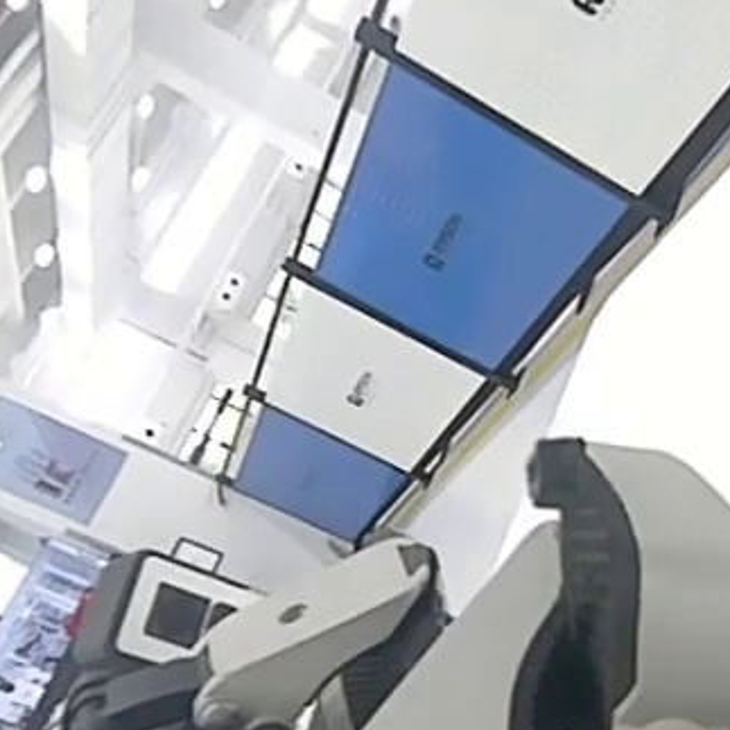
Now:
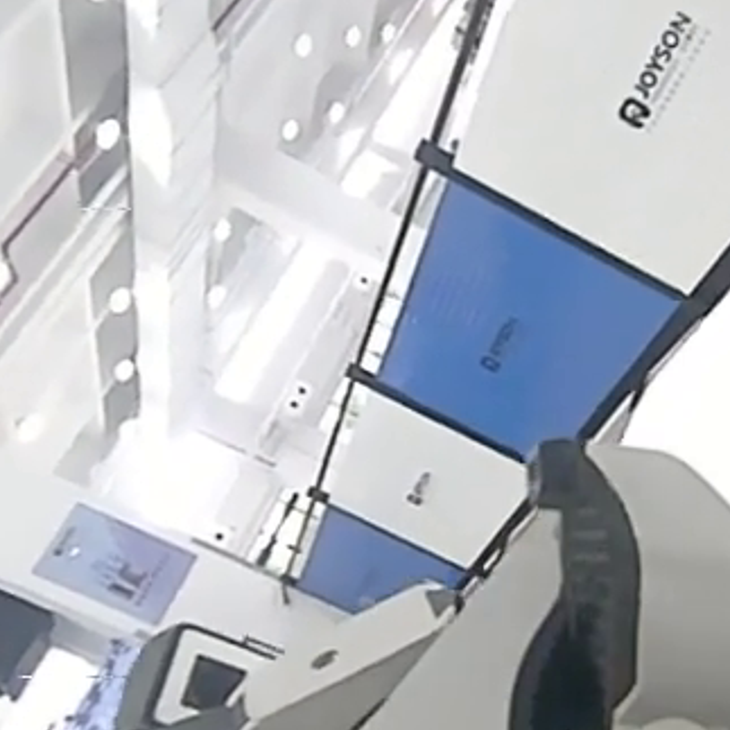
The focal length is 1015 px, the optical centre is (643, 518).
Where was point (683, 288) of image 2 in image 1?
[635, 188]
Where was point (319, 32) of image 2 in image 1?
out of view
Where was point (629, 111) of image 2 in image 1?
out of view
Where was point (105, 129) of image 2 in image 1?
out of view
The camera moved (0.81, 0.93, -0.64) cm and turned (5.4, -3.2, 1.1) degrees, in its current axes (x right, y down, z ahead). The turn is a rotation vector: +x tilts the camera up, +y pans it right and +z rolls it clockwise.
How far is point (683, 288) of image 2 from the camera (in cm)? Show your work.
Same point in image 1: (635, 188)
Lens distortion: small
Corrected for the turn = (635, 188) rotated by (-5.4, 3.2, -1.1) degrees = (686, 290)
Shift in x = 686 − 683 = 3 px, too small to triangulate
Depth by eye ≈ 299.3 cm
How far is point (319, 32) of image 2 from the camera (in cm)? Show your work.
Same point in image 1: out of view, so can't triangulate
Depth by eye ≈ 577.6 cm
